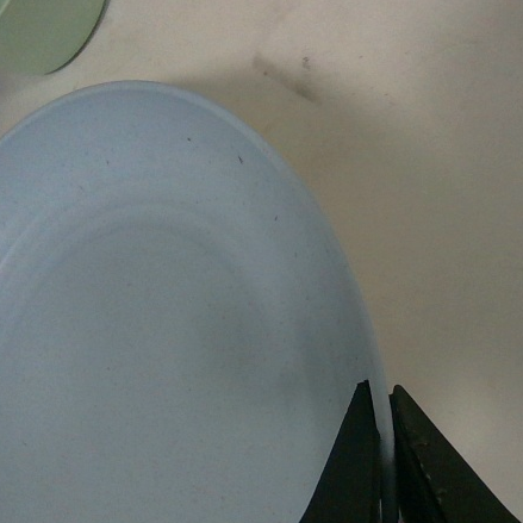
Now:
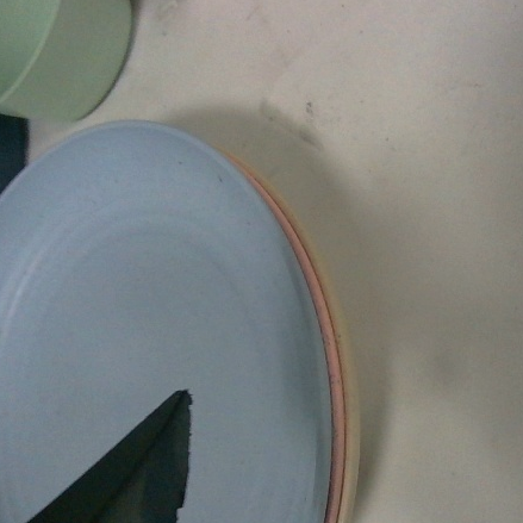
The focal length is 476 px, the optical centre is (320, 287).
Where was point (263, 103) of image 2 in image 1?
[257, 57]
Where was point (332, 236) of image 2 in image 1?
[331, 190]
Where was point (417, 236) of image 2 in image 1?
[417, 189]
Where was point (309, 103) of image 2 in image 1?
[305, 57]
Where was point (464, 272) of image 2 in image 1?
[462, 222]
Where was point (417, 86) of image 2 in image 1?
[417, 41]
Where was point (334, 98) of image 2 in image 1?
[331, 52]
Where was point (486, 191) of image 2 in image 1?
[484, 144]
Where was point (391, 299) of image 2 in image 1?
[391, 250]
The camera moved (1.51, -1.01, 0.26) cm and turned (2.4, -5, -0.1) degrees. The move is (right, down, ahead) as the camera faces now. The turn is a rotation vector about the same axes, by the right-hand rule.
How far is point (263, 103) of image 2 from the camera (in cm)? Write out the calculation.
In image 1: (257, 57)
Lens distortion: small
Corrected for the turn = (257, 57) rotated by (-2.4, 5, 0.1) degrees = (300, 83)
Parallax in x = 300 - 263 = 37 px
Pixels from centre = 300 - 320 = -20 px
Depth = (focal length · move right - pixels from centre · move ahead) / parallax = (476 · 1.51 - (-20) · 0.26) / 37 = (718.76 - (-5.2)) / 37 = 723.96 / 37 = 19.6 cm
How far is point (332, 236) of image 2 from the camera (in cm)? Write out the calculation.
In image 1: (331, 190)
Lens distortion: small
Corrected for the turn = (331, 190) rotated by (-2.4, 5, 0.1) degrees = (373, 210)
Parallax in x = 373 - 332 = 41 px
Pixels from centre = 373 - 320 = 53 px
Depth = (focal length · move right - pixels from centre · move ahead) / parallax = (476 · 1.51 - 53 · 0.26) / 41 = (718.76 - 13.78) / 41 = 704.98 / 41 = 17.2 cm
